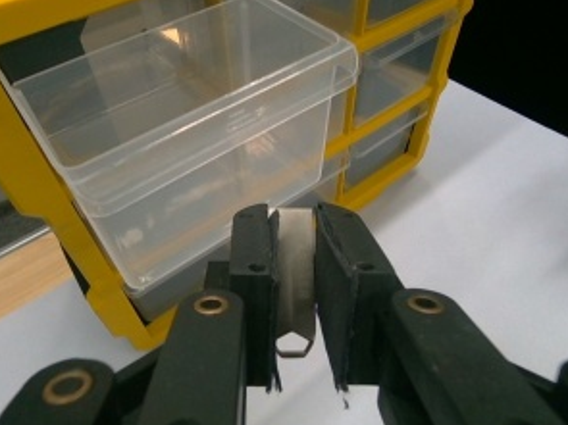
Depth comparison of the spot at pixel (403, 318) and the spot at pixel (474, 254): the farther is the spot at pixel (474, 254).
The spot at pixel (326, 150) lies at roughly 38.2 centimetres from the camera.
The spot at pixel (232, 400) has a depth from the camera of 5.1 centimetres.
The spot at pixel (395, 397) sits 7.2 centimetres from the camera.
